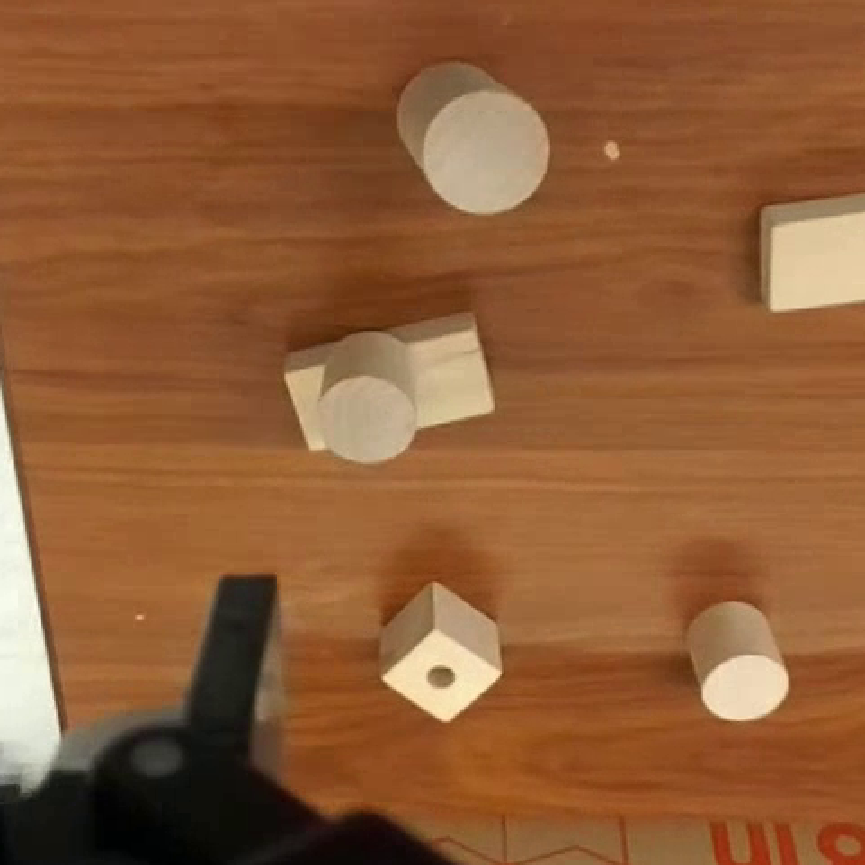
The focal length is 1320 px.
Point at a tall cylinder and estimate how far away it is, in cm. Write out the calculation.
Location: (484, 146)
Edge pixels: (420, 171), (525, 101)
Span in pixels = sqrt((525 - 420)**2 + (171 - 101)**2) = 126 px
Actual span ~ 3.1 cm
Depth = focal length * actual span / span in pixels = 1320 * 3.1 / 126 = 32.5 cm
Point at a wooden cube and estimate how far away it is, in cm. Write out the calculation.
Location: (441, 655)
Edge pixels: (394, 617), (486, 689)
Span in pixels = sqrt((486 - 394)**2 + (689 - 617)**2) = 117 px
Actual span ~ 4.0 cm
Depth = focal length * actual span / span in pixels = 1320 * 4.0 / 117 = 45.1 cm
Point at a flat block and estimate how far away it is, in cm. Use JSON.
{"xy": [450, 367], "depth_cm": 40.3}
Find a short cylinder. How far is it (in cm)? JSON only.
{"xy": [741, 662], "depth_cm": 44.0}
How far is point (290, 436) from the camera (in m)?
0.432
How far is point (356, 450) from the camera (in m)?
0.383
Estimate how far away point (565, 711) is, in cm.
49.0
